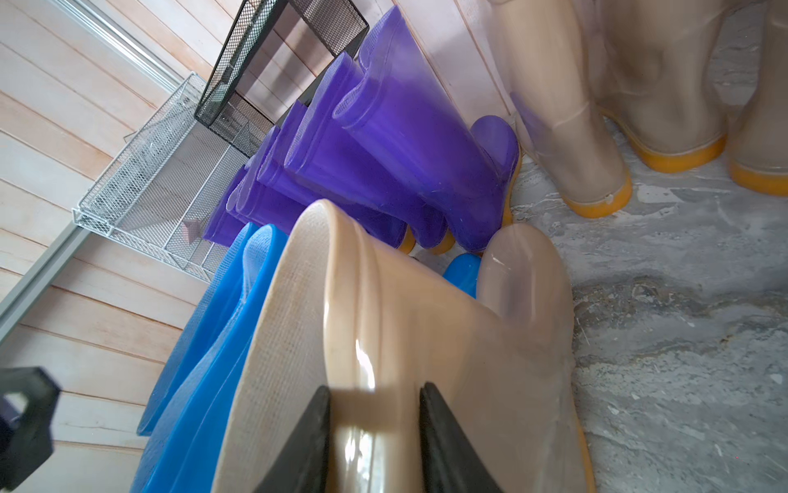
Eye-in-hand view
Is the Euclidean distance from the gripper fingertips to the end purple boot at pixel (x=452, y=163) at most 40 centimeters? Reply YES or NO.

YES

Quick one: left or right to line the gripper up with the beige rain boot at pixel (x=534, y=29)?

Right

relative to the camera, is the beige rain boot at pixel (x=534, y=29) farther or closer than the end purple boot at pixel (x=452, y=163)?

Closer

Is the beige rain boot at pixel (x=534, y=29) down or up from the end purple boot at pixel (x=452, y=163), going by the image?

Up

